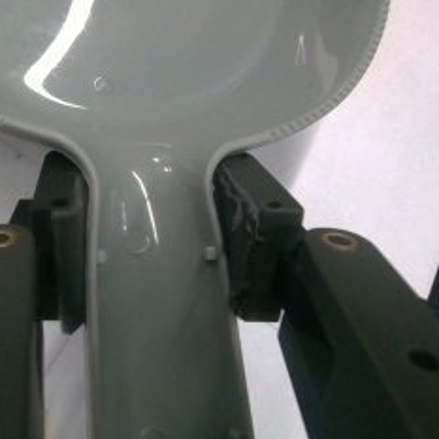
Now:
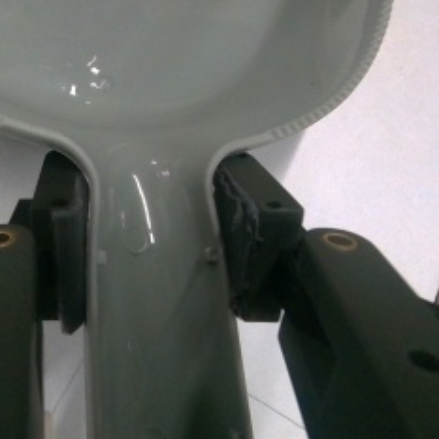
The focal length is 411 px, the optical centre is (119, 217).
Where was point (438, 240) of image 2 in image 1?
out of view
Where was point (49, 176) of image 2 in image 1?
on the gripper
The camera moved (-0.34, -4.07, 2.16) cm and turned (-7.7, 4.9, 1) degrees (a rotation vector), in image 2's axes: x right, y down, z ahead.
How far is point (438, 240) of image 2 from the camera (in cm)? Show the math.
Same point in image 1: out of view, so can't triangulate
Depth ≈ 15.6 cm
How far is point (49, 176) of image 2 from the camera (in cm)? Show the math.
Same point in image 1: it moves with the camera, so can't triangulate
Depth ≈ 9.1 cm
